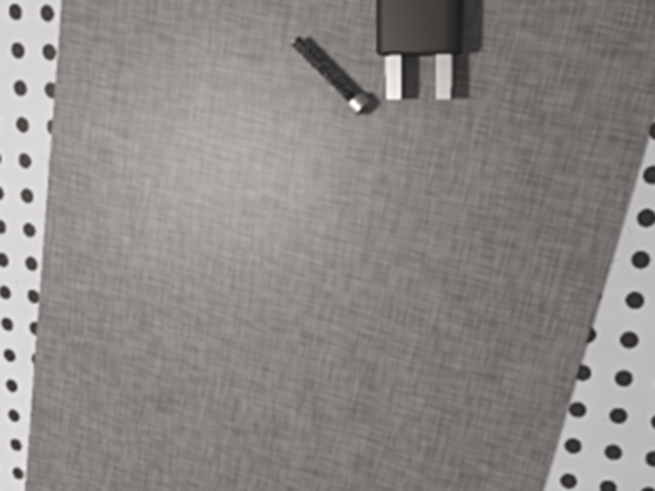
**What is the distance between the camera and the charger near x=419, y=34?**
The charger near x=419, y=34 lies at roughly 29.5 cm from the camera.

**How far are the charger near x=419, y=34 and the bolt near x=332, y=78 from each other?**
Going straight from the charger near x=419, y=34 to the bolt near x=332, y=78 covers 4.6 cm.

**In terms of distance to the camera, which is greater: the bolt near x=332, y=78 or point x=60, y=474?**
Between the bolt near x=332, y=78 and point x=60, y=474, the one lying at greater depth is point x=60, y=474.

